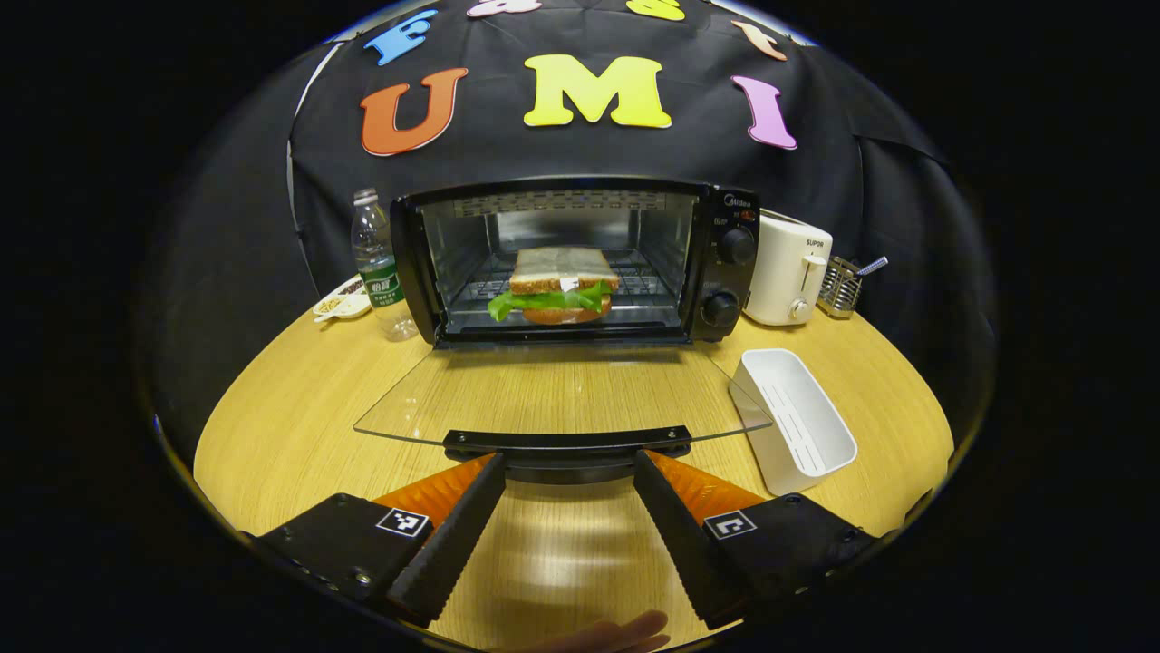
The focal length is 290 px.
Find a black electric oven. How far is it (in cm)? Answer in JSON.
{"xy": [671, 229], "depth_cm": 26.6}
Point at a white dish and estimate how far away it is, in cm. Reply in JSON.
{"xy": [356, 307], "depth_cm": 38.8}
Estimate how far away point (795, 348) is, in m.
0.278
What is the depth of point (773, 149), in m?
0.448
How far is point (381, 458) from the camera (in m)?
0.175
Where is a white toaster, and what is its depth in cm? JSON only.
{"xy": [795, 243], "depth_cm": 24.2}
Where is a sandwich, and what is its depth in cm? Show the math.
Position in the image: (565, 282)
Edges: (509, 285), (618, 285)
Span in the image = 618 − 509 = 109 px
Physical span ≈ 9.6 cm
Distance from the camera = focal length × physical span / span in the image = 290 × 9.6 / 109 = 25.5 cm
